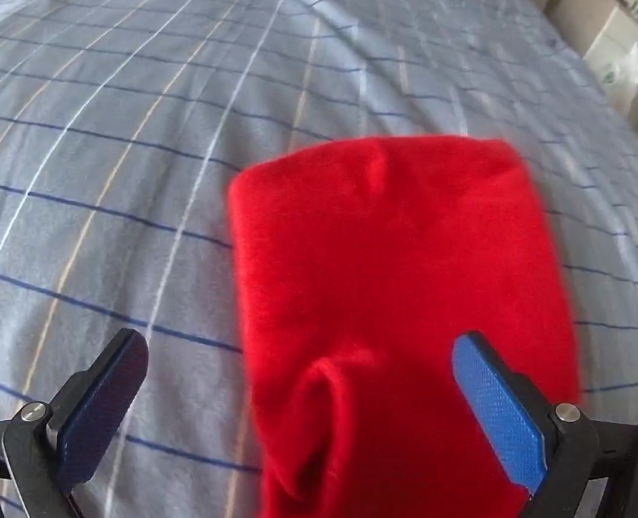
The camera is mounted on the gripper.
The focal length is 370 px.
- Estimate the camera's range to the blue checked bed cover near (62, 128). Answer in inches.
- 7.2 in
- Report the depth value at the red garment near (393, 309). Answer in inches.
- 6.5 in
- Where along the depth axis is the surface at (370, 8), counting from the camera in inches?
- 16.0 in
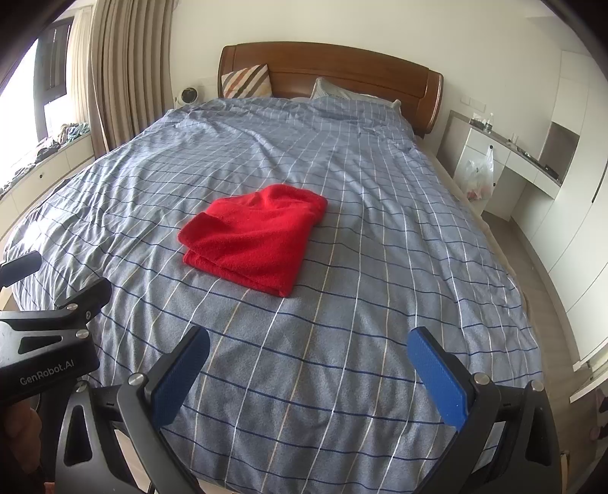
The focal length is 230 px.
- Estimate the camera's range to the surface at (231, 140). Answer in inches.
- 30.0 in
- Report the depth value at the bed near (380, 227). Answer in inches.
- 17.9 in
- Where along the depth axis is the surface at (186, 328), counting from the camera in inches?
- 9.9 in
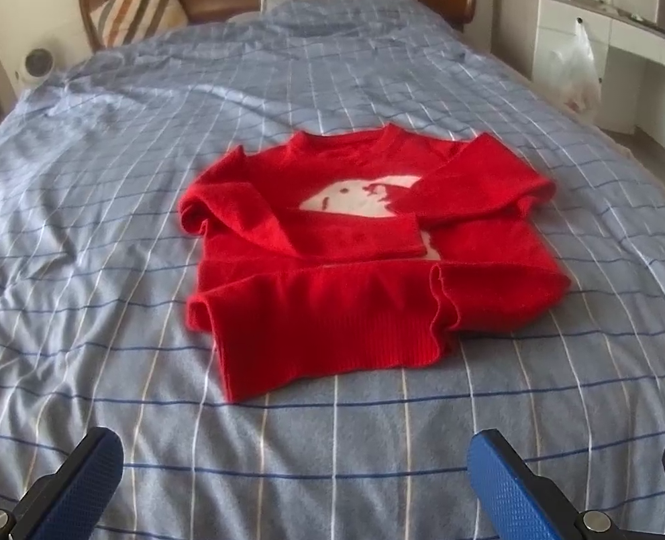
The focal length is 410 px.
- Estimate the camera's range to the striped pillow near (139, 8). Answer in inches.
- 54.9 in
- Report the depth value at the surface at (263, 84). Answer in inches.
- 33.8 in
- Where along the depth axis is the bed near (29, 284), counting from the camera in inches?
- 15.1 in
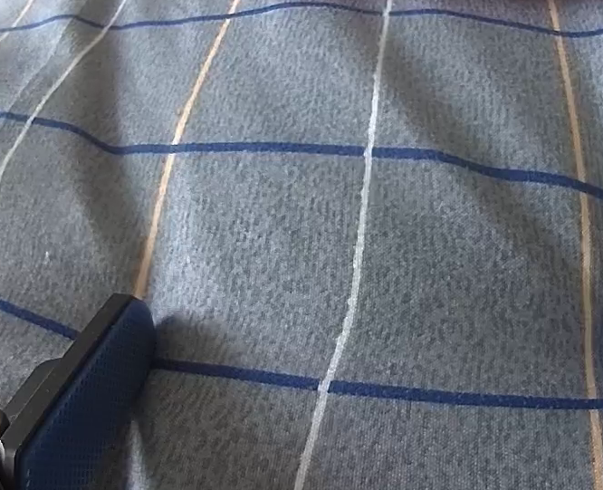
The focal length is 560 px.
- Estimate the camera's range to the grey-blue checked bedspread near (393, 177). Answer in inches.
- 4.3 in
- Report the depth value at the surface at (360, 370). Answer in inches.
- 3.7 in
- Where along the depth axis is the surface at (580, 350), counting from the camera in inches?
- 3.4 in
